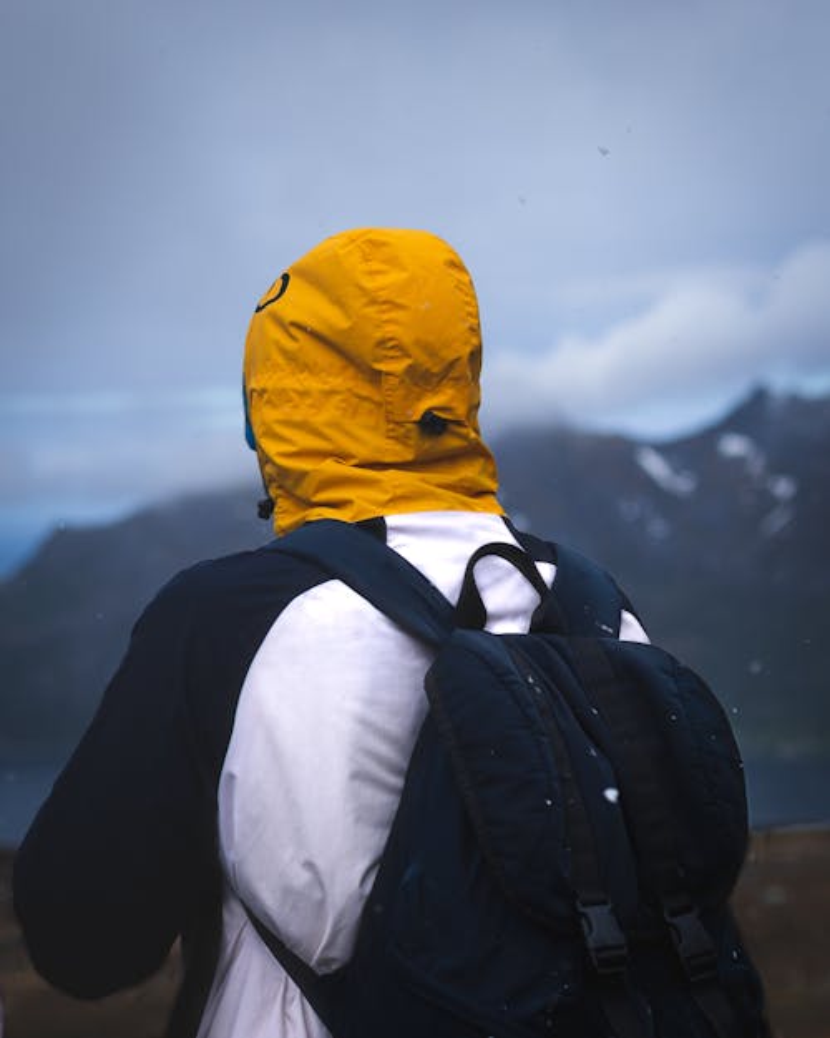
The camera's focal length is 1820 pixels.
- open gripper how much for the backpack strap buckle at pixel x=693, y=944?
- 0.03 m
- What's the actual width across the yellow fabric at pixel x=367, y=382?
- 0.23 m
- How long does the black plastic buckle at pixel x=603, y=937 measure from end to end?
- 0.06 m
